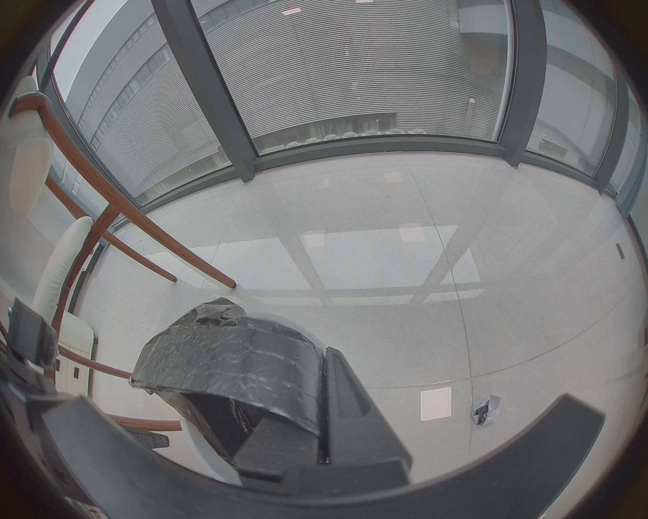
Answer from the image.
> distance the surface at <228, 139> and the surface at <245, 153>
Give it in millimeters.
roughly 121 mm
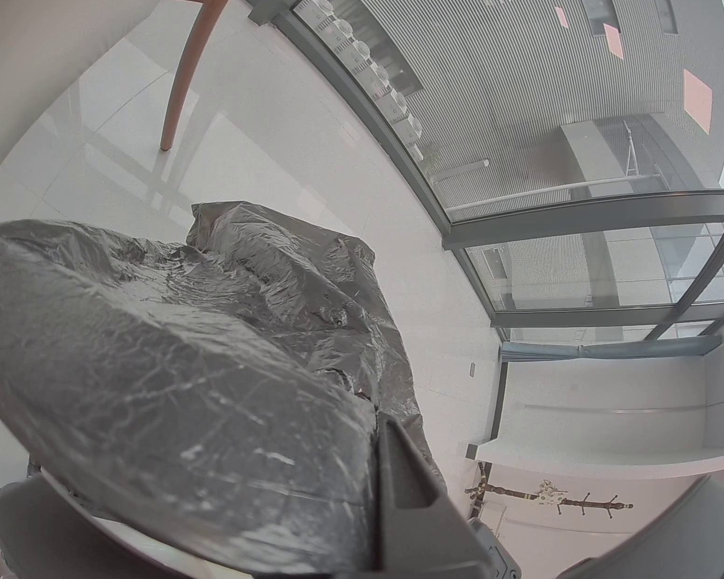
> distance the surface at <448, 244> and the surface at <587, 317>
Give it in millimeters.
roughly 1872 mm
